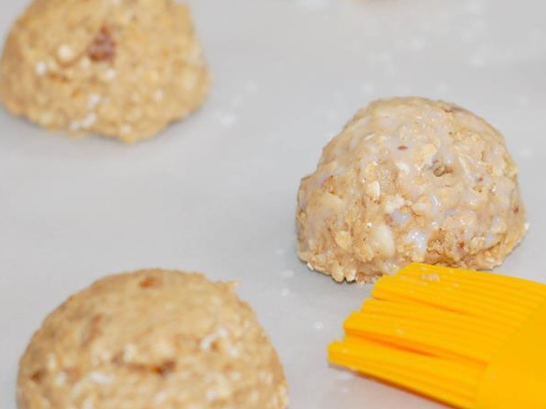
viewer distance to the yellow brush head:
40.0cm
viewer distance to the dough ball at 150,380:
38.2cm
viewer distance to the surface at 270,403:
39.9cm
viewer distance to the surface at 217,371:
38.7cm
